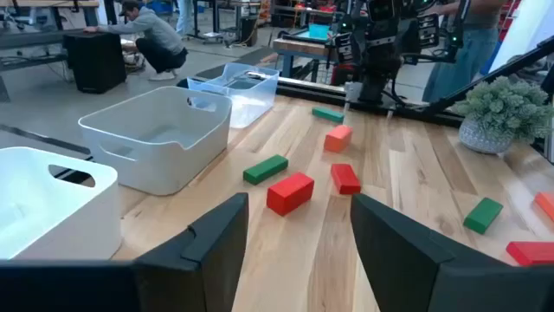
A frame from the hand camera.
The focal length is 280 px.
To line up with the green block at column 273, row 165, the gripper should sidestep left.
Relative to the white bin at column 162, row 151, the red block at column 289, row 193 is, in the camera's directions, 5.8 inches to the right, 2.0 inches down and 1.0 inches forward.
